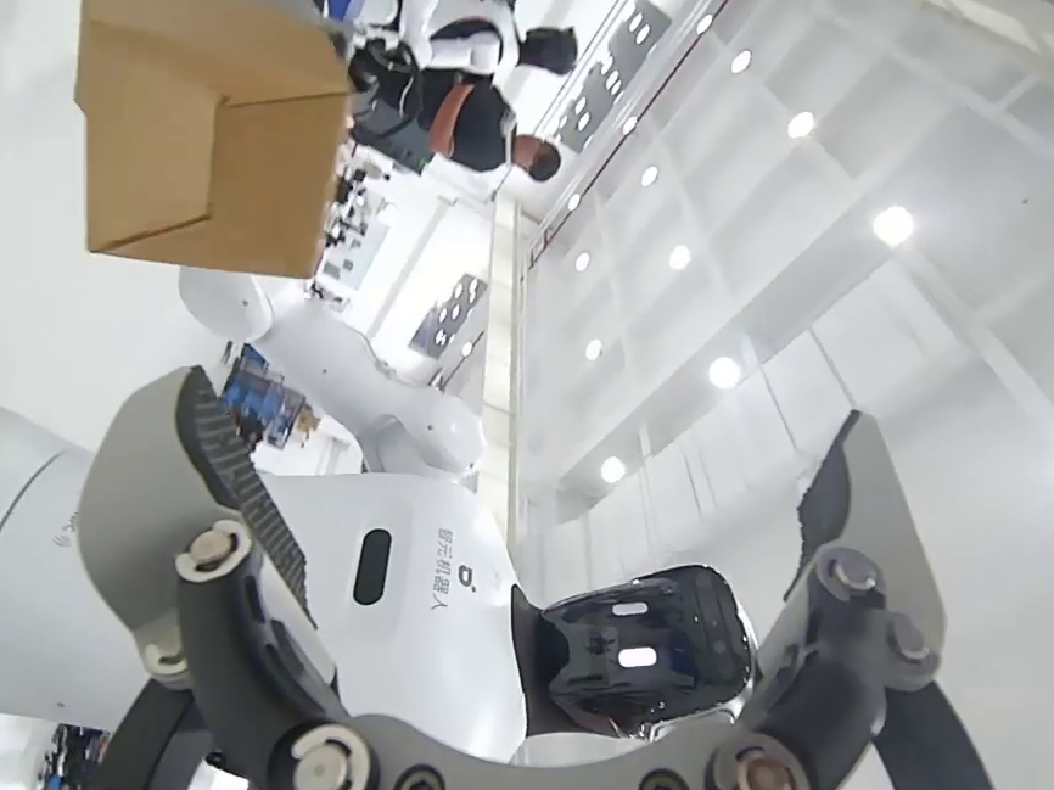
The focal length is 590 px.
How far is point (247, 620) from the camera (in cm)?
7.6
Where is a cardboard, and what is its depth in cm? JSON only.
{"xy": [213, 101], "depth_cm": 19.4}
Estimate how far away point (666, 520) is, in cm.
616.7
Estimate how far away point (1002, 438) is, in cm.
394.5
